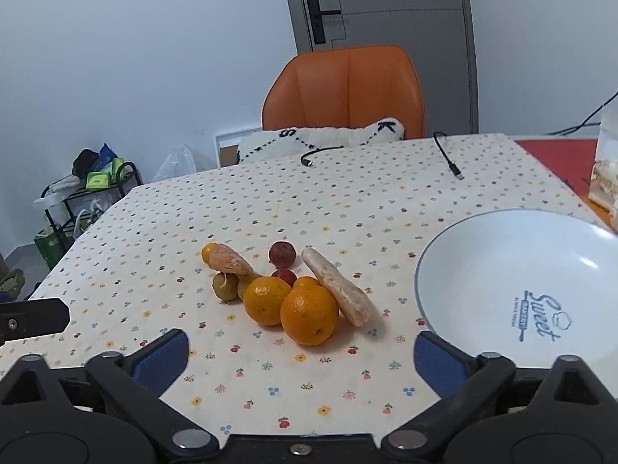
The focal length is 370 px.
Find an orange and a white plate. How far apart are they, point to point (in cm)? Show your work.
Orange: at (310, 310), depth ≈ 24.3 cm
White plate: at (526, 285), depth ≈ 25.6 cm
Offset across the image ≈ 17.6 cm
Depth offset = 25.6 - 24.3 = 1.3 cm
Total distance = √(offset across the image² + depth offset²) = √(17.6² + 1.3²) = 17.6 cm
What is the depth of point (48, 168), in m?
1.887
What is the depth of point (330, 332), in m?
0.248
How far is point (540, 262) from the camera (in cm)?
26.8
